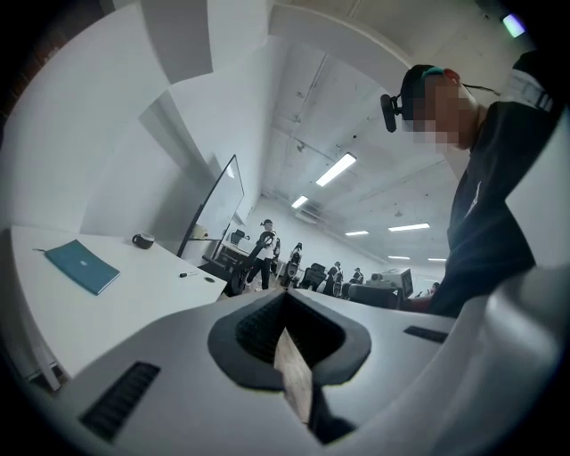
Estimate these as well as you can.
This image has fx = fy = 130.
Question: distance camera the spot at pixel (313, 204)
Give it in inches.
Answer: 194.4 inches

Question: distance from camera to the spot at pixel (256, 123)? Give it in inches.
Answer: 60.2 inches

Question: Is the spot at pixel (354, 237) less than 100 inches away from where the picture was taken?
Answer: no

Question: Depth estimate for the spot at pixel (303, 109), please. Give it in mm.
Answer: 1648 millimeters

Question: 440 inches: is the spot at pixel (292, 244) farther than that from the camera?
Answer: no

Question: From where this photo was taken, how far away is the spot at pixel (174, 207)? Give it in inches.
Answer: 40.6 inches

